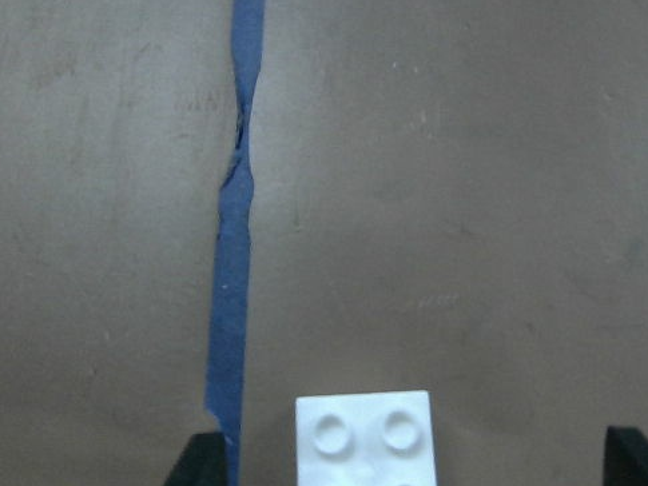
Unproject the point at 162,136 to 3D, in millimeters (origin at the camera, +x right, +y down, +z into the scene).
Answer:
(-48, -32, 188)

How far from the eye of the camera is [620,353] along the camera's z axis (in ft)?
0.543

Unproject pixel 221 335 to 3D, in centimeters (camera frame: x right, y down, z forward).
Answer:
(-2.8, 2.5, 17.2)

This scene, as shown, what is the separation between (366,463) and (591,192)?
0.330ft

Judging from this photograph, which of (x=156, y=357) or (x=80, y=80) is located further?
(x=80, y=80)

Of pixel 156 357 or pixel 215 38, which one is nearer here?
pixel 156 357

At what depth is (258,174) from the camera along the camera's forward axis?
0.603 ft

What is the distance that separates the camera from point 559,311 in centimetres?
16.9

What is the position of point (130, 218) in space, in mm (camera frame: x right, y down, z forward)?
(-55, -7, 182)

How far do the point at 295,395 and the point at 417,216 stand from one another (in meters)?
0.060

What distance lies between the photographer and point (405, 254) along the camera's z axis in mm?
175

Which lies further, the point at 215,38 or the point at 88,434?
the point at 215,38

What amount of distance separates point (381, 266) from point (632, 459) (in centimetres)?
7.8

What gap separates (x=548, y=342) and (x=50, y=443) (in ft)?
0.441

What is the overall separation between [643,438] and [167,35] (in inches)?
6.82

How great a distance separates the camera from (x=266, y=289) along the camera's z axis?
0.175 m

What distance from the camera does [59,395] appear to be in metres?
0.170

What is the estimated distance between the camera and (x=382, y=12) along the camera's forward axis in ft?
0.642

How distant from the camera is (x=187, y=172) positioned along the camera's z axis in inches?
7.27

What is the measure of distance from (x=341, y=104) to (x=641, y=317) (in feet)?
0.348

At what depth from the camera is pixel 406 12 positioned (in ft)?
0.640
